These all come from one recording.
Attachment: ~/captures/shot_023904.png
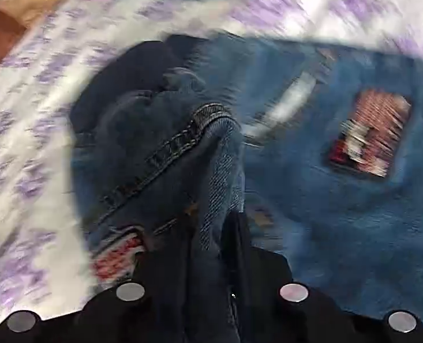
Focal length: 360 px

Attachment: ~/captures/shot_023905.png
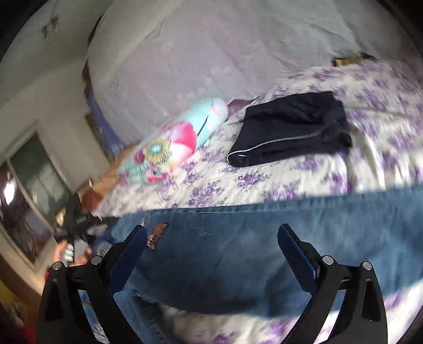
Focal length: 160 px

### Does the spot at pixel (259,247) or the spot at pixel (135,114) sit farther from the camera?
the spot at pixel (135,114)

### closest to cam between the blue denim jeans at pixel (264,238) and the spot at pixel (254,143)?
the blue denim jeans at pixel (264,238)

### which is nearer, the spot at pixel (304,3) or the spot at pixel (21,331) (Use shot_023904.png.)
the spot at pixel (21,331)

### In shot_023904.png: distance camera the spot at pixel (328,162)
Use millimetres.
171 mm

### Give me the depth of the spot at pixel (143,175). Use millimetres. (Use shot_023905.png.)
500 mm

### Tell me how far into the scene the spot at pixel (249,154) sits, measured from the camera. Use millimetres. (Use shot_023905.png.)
327 mm

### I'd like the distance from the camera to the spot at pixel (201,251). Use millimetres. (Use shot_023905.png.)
185 mm

